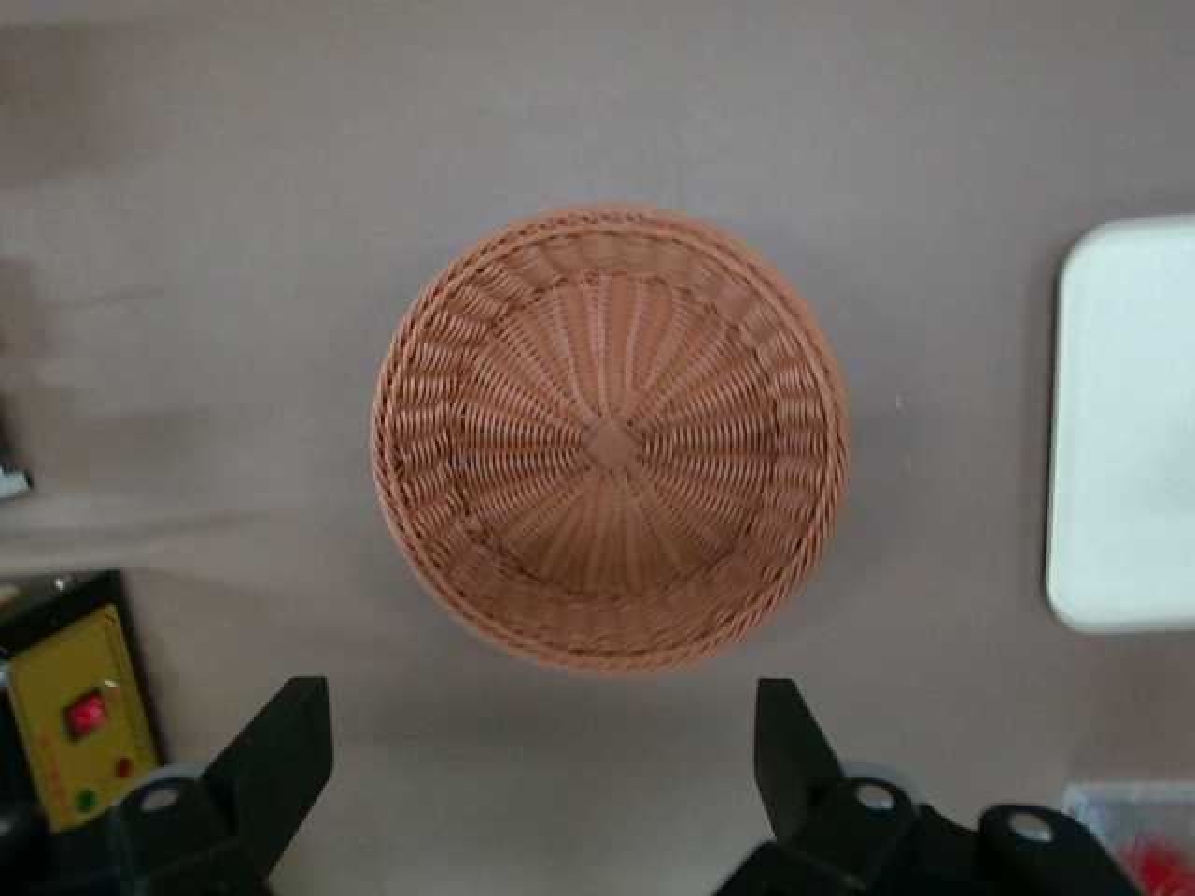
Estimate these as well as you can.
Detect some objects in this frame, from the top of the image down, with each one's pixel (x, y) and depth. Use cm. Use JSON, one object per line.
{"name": "round wicker basket", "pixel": [609, 439], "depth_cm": 48.5}
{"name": "white plastic tray", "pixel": [1121, 551], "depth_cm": 49.0}
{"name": "yellow and black control box", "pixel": [79, 728], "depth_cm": 49.0}

